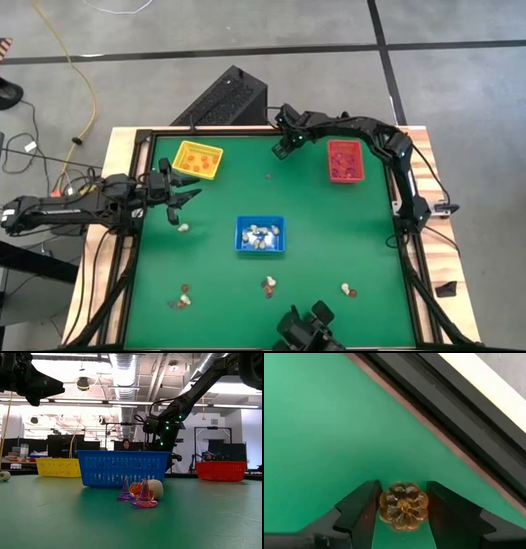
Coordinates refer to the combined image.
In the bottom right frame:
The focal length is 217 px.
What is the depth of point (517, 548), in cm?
4.4
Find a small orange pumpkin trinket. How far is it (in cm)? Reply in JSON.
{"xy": [404, 502], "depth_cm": 9.9}
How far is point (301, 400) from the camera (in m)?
0.11
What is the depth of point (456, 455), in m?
0.11
